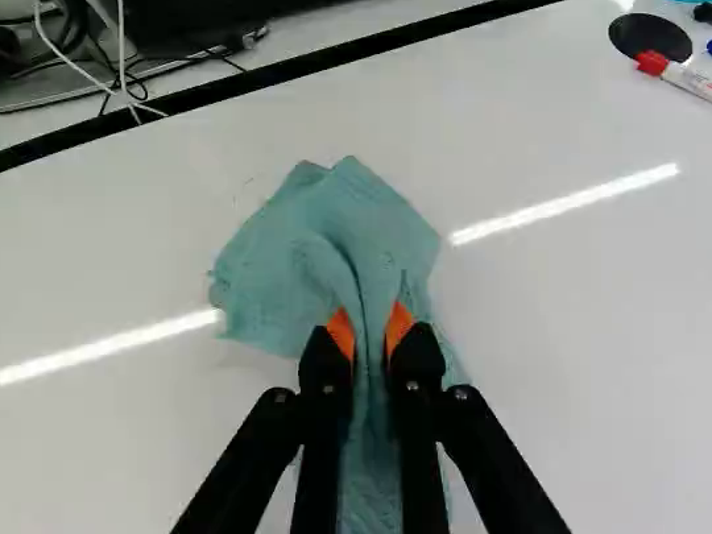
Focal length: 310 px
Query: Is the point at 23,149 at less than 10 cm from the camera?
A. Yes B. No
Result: B
